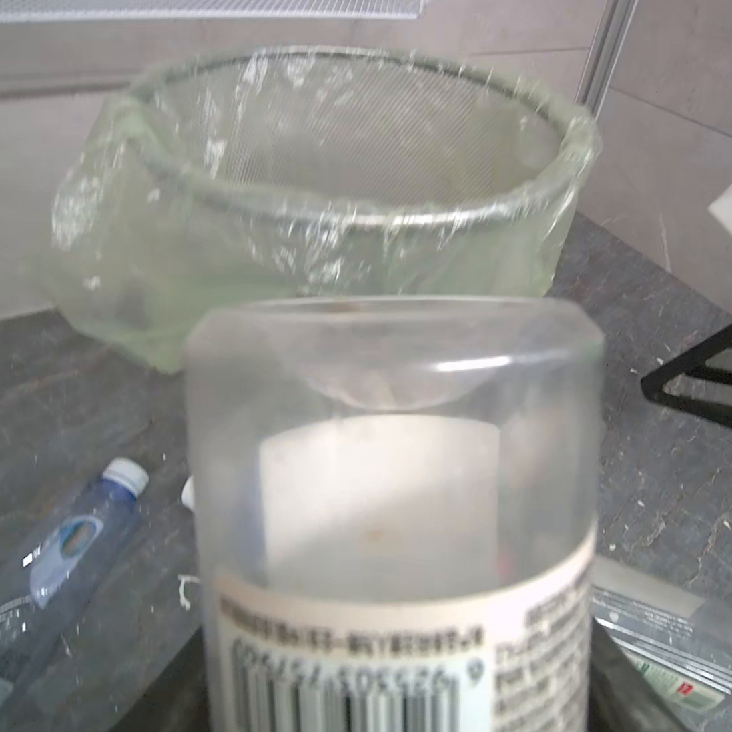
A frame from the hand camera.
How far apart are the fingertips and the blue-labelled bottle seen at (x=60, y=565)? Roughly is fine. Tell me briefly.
About 37 centimeters from the blue-labelled bottle seen at (x=60, y=565).
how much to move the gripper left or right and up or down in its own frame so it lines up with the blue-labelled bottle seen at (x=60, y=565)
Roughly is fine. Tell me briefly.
Shift 25 centimeters to the left and 19 centimeters down.
